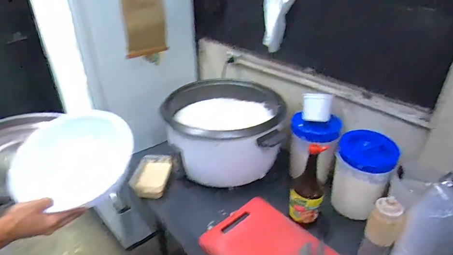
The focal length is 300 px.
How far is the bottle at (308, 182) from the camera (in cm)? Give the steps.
Edges: (315, 143), (301, 223)
True size ≈ 24.0 cm
Size in pixels = √((315 - 301)² + (223 - 143)²) = 81 px
Distance = focal length × true size / size in pixels = 300 × 24.0 / 81 = 88.9 cm
